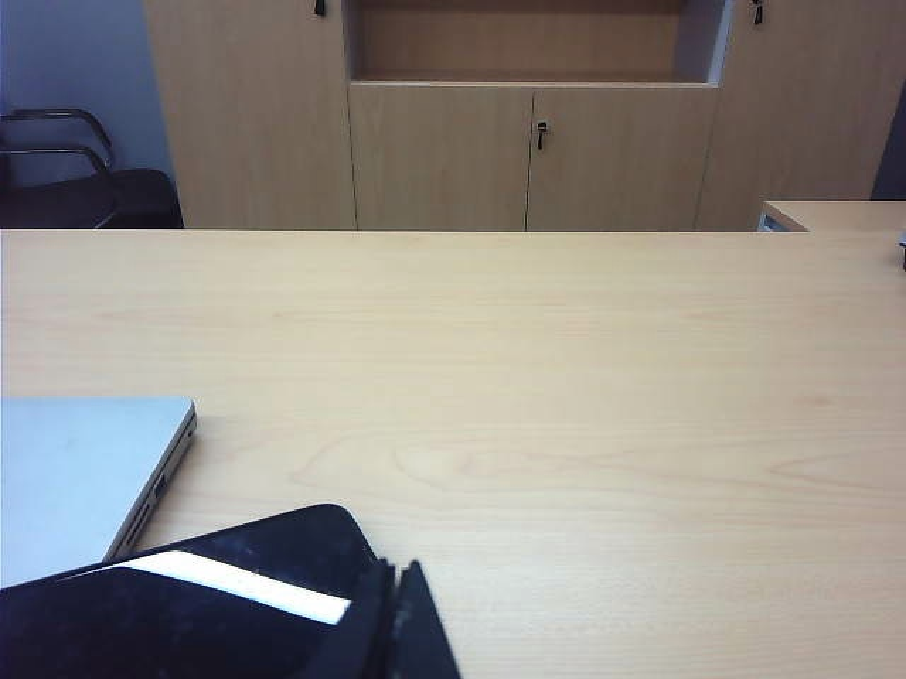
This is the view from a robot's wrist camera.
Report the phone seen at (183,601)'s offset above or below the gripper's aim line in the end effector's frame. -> Down 134 millimetres.
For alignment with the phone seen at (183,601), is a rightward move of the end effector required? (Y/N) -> N.
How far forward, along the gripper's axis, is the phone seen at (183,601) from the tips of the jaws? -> 94 millimetres.
